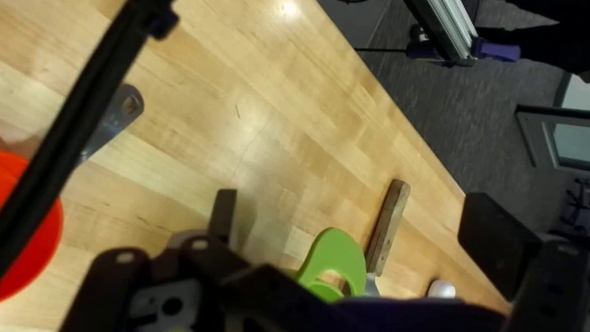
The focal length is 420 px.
- camera-to-surface at (x=338, y=196) distance: 44 centimetres
- the surface at (x=411, y=265) camera depth: 58 centimetres
- point-to-point distance the surface at (x=589, y=327)–the surface at (x=494, y=8): 312 centimetres
- the surface at (x=589, y=327) distance to camera: 12 centimetres
